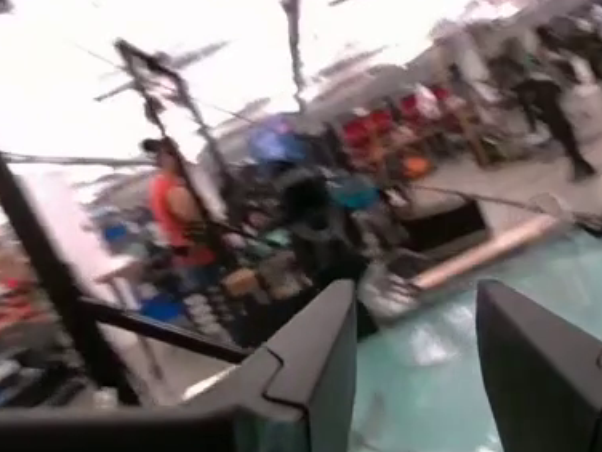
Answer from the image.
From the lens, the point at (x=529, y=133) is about 369.2 cm away.
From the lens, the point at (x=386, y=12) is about 374.5 cm away.
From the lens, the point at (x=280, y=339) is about 7.8 cm away.
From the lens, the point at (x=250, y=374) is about 6.8 cm away.
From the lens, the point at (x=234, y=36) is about 356.9 cm away.
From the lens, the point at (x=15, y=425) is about 3.9 cm away.
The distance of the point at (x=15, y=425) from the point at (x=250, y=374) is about 3.2 cm.
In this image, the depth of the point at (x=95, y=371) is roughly 79.4 cm.
